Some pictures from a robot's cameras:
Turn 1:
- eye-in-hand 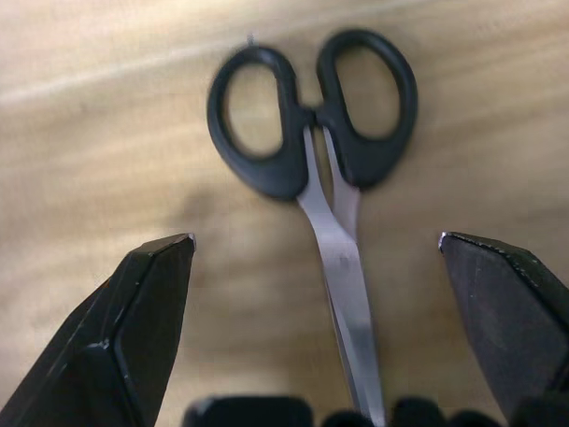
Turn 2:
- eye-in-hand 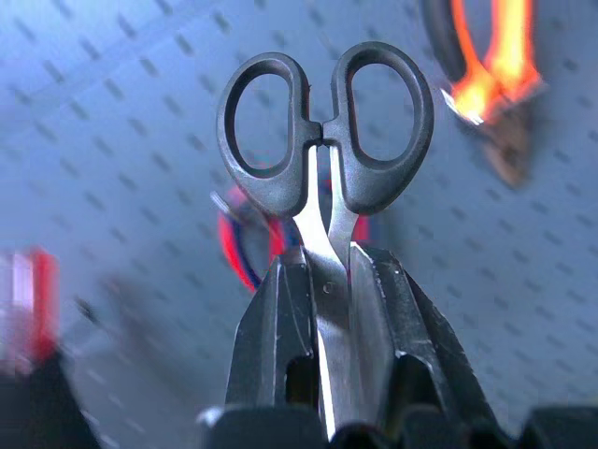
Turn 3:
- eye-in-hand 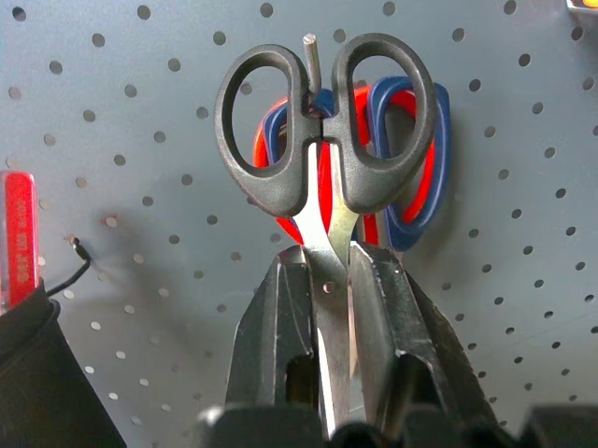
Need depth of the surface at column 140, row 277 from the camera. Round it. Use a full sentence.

The camera is separated from the surface at column 140, row 277 by 0.22 m.

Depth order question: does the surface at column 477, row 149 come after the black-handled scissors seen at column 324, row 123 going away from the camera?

yes

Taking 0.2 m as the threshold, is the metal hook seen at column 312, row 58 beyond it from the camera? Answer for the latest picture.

no

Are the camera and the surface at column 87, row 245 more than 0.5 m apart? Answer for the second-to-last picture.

no

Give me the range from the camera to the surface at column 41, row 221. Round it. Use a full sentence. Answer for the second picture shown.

The depth at the surface at column 41, row 221 is 0.23 m.

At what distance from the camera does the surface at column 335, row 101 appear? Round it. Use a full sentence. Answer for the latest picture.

The z-distance from the camera to the surface at column 335, row 101 is 0.10 m.

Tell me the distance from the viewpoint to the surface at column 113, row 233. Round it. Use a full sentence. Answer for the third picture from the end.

The camera sees the surface at column 113, row 233 at a depth of 0.12 m.

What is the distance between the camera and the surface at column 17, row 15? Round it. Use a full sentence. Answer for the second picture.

The camera sees the surface at column 17, row 15 at a depth of 0.19 m.

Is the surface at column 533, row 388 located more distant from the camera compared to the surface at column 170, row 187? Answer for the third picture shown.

yes

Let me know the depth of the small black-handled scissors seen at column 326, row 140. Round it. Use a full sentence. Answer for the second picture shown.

Along the camera's viewing axis, the small black-handled scissors seen at column 326, row 140 are 0.10 m out.

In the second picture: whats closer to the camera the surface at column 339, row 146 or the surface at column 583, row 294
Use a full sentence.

Between the surface at column 339, row 146 and the surface at column 583, row 294, the one that comes first in depth is the surface at column 339, row 146.

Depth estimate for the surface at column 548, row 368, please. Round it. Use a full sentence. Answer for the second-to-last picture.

Along the camera's viewing axis, the surface at column 548, row 368 is 0.28 m out.

